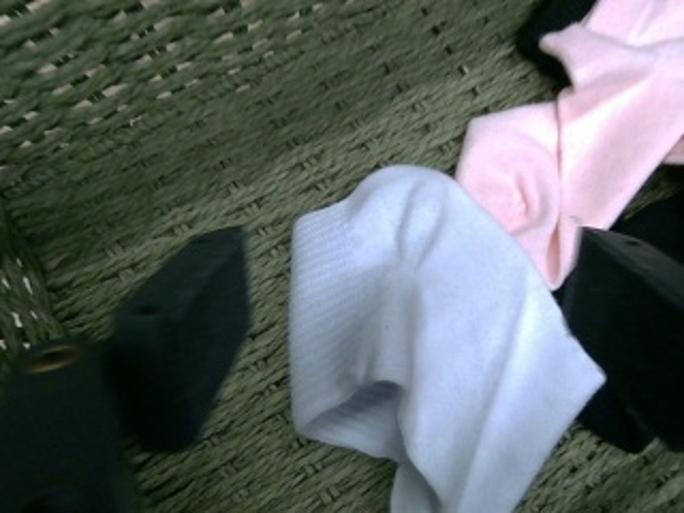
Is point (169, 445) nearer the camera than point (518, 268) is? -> Yes.
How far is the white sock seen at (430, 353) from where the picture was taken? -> 12.9 cm.
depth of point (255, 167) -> 18.7 cm.
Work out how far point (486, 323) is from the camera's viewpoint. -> 14.4 cm.
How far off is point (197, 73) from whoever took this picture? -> 17.9 cm.
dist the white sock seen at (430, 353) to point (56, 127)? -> 14.8 cm.
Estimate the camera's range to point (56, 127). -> 16.8 cm.
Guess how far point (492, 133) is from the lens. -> 18.2 cm.
